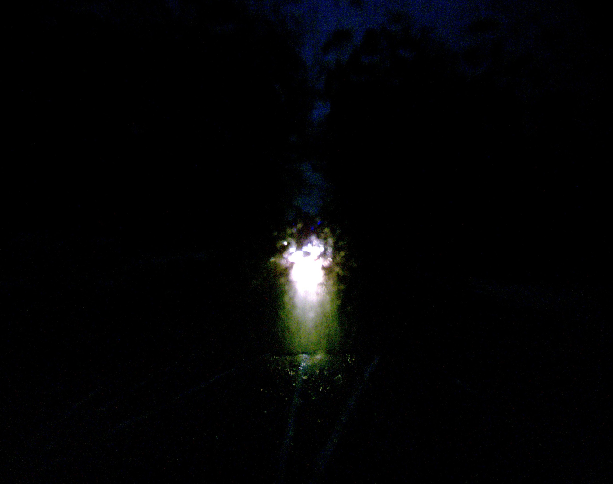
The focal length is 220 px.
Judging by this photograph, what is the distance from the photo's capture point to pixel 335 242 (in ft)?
235

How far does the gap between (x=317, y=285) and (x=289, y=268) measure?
21.1 feet

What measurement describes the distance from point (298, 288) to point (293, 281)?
1.64 m

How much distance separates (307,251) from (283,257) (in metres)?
7.00

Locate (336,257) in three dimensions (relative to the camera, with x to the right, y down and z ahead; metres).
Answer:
(3.18, 1.41, 23.63)

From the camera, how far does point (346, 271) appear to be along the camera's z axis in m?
12.6

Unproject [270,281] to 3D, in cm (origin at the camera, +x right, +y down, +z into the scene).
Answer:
(-173, 170, 993)

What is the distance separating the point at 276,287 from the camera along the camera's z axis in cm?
841

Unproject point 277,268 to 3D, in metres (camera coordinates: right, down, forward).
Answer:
(-1.95, 1.54, 13.87)

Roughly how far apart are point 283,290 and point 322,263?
9.88 metres

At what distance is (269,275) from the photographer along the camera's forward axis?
11.0 metres

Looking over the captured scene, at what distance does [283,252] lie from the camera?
27301 mm

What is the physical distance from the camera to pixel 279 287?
841cm

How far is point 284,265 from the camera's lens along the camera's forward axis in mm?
15924

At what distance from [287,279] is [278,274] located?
177 centimetres

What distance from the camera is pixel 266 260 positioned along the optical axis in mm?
13427

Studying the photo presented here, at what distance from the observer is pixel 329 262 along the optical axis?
732 inches
